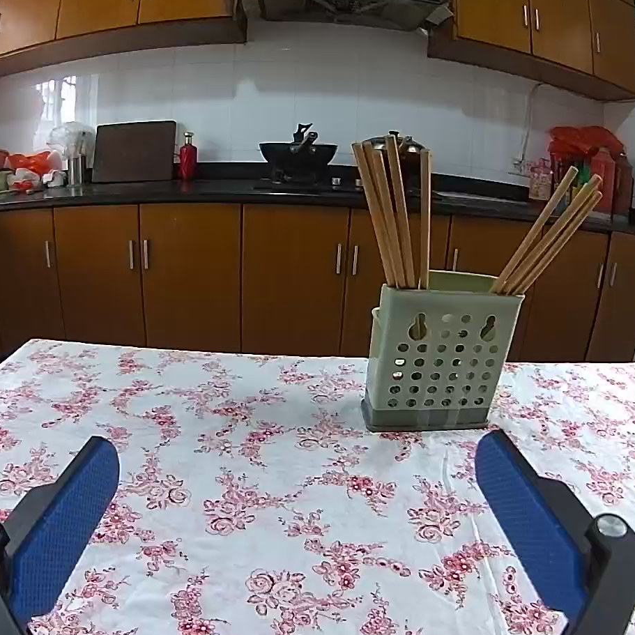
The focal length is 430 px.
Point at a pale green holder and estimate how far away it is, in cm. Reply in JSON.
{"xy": [440, 343], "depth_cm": 35.9}
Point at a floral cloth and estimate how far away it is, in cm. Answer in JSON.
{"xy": [289, 580], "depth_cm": 22.7}
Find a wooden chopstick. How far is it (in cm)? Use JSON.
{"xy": [591, 202], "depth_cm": 28.4}
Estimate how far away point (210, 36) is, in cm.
160.3
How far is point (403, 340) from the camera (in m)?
0.36
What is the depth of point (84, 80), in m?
1.76
